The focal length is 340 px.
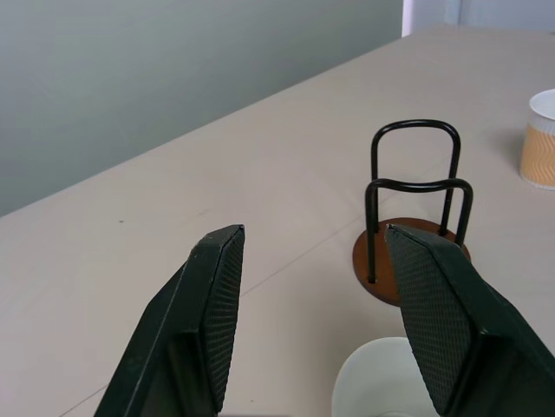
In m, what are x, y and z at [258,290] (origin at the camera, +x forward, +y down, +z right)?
(0.341, 0.080, -0.019)

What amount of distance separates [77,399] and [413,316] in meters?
0.331

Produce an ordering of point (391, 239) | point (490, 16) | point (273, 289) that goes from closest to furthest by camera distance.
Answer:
point (391, 239) → point (273, 289) → point (490, 16)

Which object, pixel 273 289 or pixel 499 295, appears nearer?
pixel 499 295

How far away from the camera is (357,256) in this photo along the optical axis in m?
0.336

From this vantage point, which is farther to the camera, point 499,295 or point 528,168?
point 528,168

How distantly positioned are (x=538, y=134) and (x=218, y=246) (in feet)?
1.229

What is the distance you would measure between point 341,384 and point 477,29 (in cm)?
91.3

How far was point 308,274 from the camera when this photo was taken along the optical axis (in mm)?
342

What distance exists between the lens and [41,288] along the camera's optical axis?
0.414 m

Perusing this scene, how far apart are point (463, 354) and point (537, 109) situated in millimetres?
382

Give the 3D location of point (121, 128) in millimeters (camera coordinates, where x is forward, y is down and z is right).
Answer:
(721, -174, -332)

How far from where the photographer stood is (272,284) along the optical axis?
0.343m

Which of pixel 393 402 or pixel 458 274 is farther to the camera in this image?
pixel 393 402

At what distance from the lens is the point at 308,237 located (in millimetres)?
380

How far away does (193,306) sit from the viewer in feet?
0.207

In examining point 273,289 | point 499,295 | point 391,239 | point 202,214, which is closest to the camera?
point 499,295

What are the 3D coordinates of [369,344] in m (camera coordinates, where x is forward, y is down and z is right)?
(0.173, 0.068, 0.047)

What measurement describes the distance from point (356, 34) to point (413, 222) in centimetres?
72.2

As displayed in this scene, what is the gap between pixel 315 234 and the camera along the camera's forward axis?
38.1cm

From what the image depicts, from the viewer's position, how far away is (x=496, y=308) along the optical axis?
0.062 meters

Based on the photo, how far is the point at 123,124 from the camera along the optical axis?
2.362 feet

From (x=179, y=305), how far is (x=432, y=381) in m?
0.058
